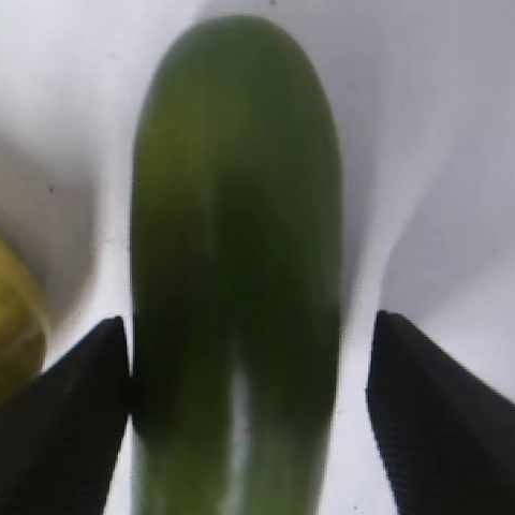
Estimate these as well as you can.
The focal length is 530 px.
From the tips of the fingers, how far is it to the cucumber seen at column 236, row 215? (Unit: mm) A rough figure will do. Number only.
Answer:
41
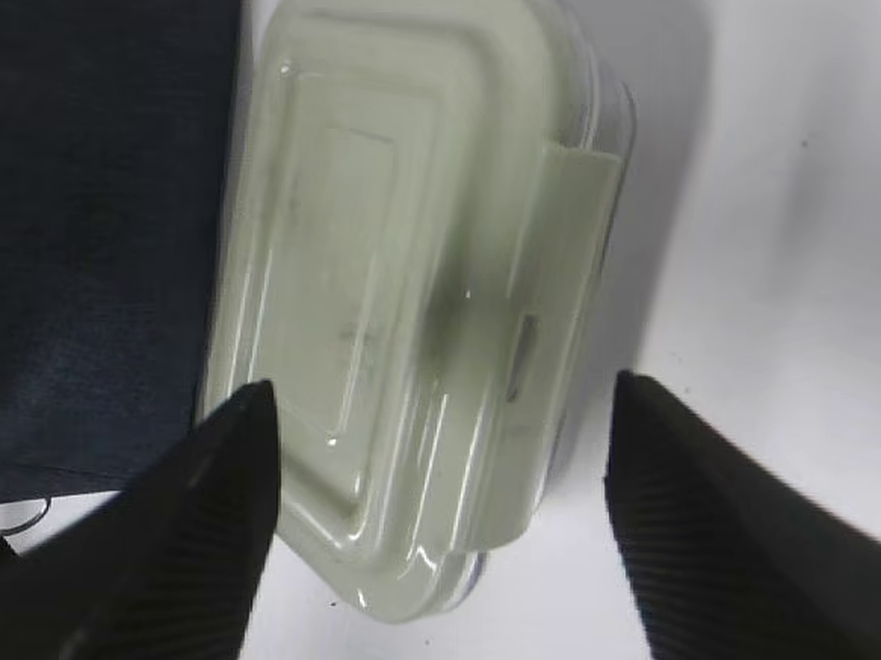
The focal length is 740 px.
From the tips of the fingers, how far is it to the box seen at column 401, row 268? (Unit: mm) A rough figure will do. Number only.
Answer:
51
